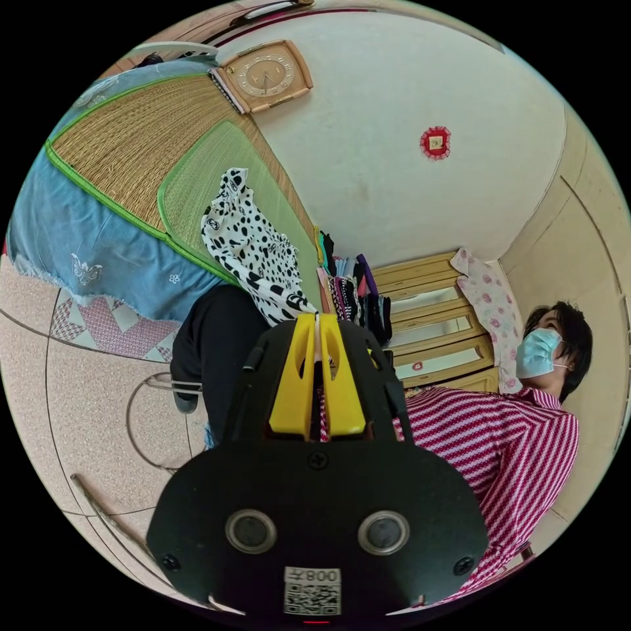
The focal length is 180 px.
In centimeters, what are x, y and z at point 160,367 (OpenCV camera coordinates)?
(-85.6, 25.6, 74.9)

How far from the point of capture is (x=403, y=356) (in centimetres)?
228.1

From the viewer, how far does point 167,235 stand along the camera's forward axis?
0.28 metres

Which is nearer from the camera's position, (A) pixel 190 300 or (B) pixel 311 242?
(A) pixel 190 300

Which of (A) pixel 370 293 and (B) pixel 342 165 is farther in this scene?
(A) pixel 370 293

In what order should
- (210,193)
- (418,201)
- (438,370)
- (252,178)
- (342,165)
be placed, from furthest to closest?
(438,370) → (418,201) → (342,165) → (252,178) → (210,193)

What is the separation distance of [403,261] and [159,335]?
3043 mm

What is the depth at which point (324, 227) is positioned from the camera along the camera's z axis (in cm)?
188.7

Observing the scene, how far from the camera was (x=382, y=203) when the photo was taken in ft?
5.26

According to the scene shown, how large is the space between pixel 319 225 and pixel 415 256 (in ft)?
5.36

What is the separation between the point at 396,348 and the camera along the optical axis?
92.20 inches

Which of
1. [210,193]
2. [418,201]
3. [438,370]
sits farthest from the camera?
[438,370]

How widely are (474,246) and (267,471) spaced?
3.58 m

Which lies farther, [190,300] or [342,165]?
[342,165]

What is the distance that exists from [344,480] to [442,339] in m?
2.69

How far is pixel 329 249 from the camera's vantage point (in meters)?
1.90

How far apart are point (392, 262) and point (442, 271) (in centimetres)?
78.6

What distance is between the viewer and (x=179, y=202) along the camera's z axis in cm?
31.5

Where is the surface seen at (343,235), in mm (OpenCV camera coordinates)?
(293, -999, 2031)

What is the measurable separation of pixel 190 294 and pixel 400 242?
249.5cm

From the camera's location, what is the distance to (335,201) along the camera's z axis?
1569 mm

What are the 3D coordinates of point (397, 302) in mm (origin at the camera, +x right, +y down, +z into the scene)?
(1159, -267, 2534)

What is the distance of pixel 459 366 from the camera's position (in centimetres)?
186.9
